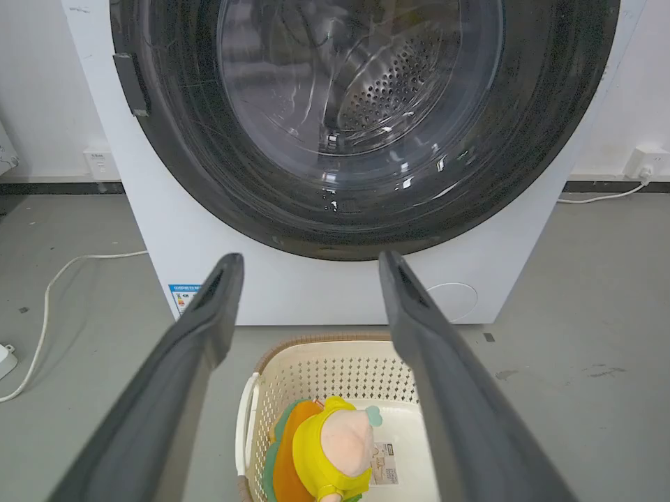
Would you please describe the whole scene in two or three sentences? A white front-loading washing machine with a large, dark-rimmed round door stands on a grey floor against a pale wall. In front of it is a cream perforated basket holding a yellow plush-looking item and something orange and teal. Two dark gripper fingers reach in from the bottom of the view, and white cables are visible on both sides.
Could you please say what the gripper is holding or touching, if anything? Nothing, as far as can be seen.
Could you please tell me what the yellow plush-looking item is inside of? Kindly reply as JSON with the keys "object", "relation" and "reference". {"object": "yellow plush-looking item", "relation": "in", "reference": "cream basket"}
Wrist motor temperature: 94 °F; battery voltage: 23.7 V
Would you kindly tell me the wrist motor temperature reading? 94 °F
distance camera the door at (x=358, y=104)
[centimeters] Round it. The estimated depth of the door at (x=358, y=104) from the camera is 43 cm.
